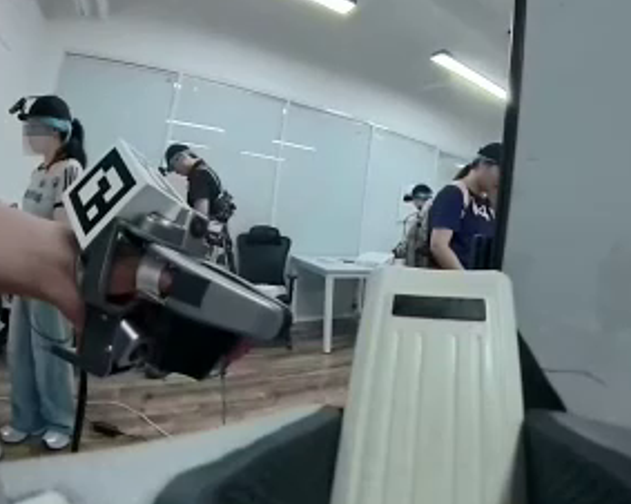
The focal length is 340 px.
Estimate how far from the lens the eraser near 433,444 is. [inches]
3.1 in
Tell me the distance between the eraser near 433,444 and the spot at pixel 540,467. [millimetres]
29 mm
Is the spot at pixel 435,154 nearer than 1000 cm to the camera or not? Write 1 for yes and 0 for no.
1
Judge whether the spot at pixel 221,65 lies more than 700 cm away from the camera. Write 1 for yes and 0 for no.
0
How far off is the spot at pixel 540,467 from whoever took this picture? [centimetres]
6.2 cm
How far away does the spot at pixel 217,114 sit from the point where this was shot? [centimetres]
385.0 cm
